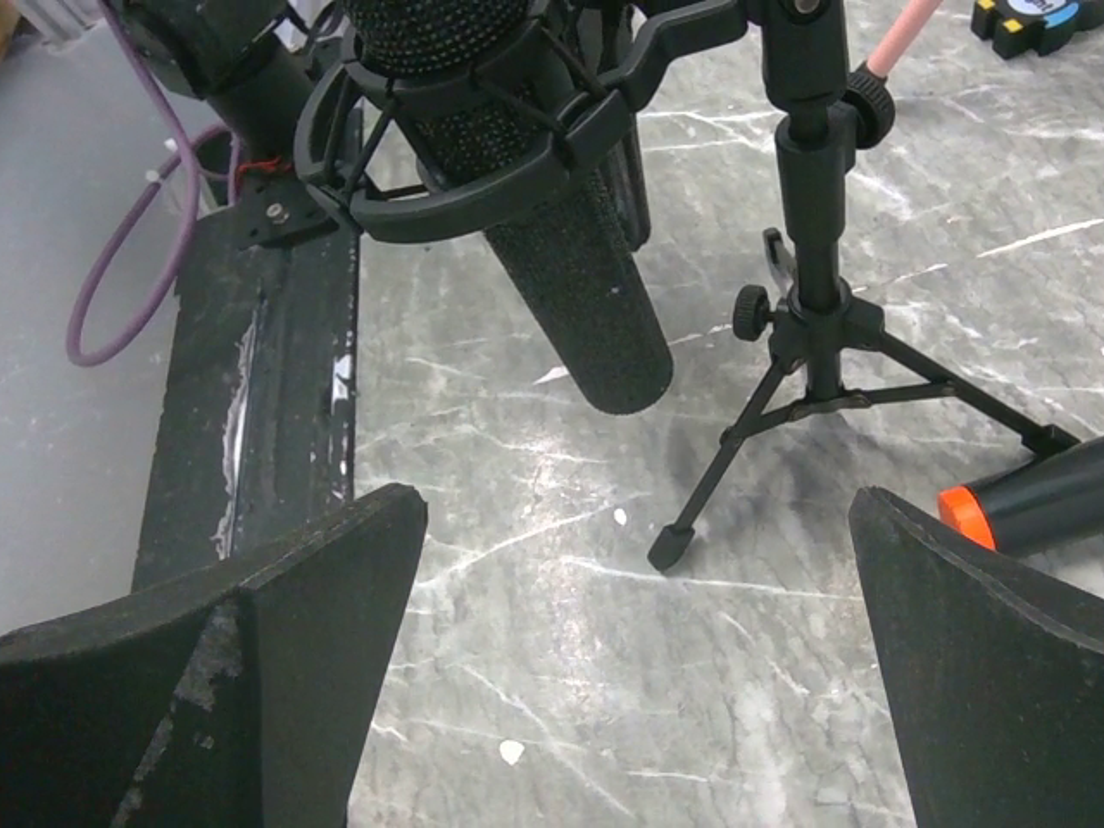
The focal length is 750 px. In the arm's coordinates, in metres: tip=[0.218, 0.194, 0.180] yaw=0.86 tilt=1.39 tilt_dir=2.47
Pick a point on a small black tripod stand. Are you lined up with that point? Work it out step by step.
Small black tripod stand: pixel (821, 319)
Where the gripper would land, going straight down: (740, 669)
Offset right in the image ≈ 0.044 m
Offset up in the image ≈ 0.105 m
Image right, in the arm's axes = (cos(yaw), sin(yaw)) = (cos(0.86), sin(0.86)) = (0.652, 0.758)
Image up, in the arm's axes = (-sin(yaw), cos(yaw)) = (-0.758, 0.652)
Move = offset right * image right + offset up * image up = 0.044 * (0.652, 0.758) + 0.105 * (-0.758, 0.652) = (-0.051, 0.102) m
New position = tip + move = (0.218, 0.194) + (-0.051, 0.102) = (0.167, 0.296) m
Length of the move = sqrt((-0.051)^2 + 0.102^2) = 0.114 m
Lined up (within 0.02 m)? 0.114 >= 0.02, so no
